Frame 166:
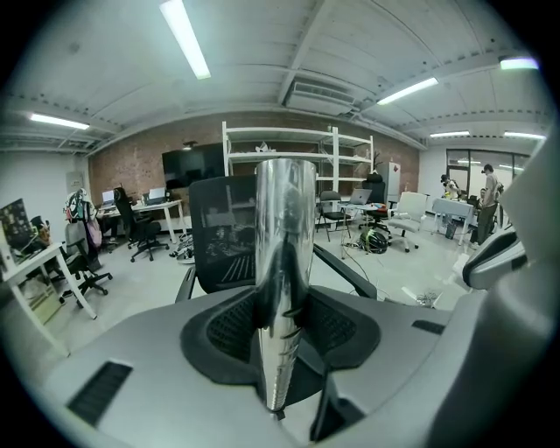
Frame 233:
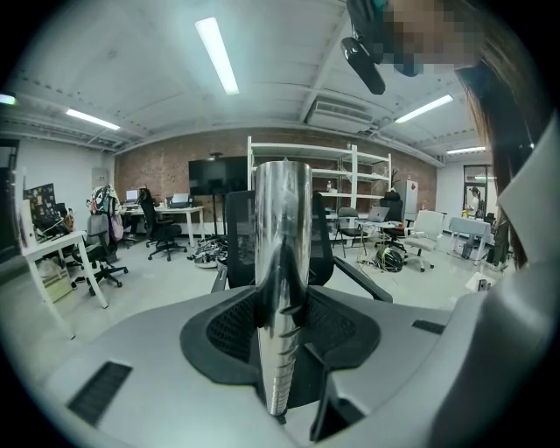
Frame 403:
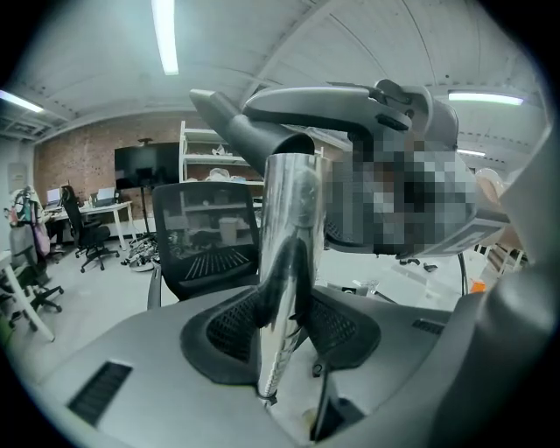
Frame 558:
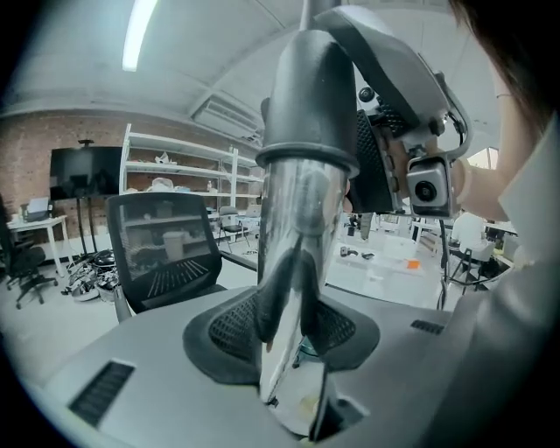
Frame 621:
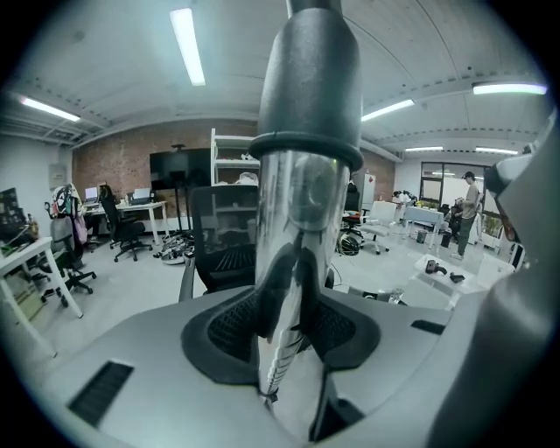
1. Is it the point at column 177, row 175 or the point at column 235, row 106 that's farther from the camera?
The point at column 235, row 106.
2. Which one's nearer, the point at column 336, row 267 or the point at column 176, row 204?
The point at column 336, row 267.
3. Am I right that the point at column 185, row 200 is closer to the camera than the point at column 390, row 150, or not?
Yep.
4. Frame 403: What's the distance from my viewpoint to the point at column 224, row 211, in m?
0.65 meters.
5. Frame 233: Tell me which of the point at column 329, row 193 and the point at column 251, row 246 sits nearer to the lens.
The point at column 251, row 246.
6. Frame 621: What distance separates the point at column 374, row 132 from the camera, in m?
3.31 meters.
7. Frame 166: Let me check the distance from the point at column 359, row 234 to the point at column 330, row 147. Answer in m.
2.15 meters.
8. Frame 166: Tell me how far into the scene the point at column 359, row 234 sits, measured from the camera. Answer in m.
2.32 meters.
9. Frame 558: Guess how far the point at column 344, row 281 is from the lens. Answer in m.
1.46 meters.
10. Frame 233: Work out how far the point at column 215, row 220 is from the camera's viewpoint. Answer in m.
2.77 meters.
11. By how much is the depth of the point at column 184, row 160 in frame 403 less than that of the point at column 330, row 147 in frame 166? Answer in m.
0.90 meters.
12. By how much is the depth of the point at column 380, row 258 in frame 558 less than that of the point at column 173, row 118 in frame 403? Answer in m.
0.25 meters.
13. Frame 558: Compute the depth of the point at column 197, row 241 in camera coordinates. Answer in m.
0.63 meters.
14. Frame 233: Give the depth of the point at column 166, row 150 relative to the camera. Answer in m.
2.57 meters.
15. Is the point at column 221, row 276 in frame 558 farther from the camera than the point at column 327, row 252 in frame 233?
Yep.
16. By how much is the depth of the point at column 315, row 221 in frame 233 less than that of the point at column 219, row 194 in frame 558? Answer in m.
1.96 meters.
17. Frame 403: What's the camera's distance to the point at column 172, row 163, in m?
1.86 meters.
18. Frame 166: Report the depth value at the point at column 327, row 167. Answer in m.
3.03 meters.
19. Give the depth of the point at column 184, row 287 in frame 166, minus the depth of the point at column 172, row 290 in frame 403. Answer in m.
-0.10 meters.
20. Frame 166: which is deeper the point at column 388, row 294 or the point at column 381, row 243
The point at column 381, row 243.
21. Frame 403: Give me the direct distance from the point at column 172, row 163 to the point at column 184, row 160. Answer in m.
0.23 meters.
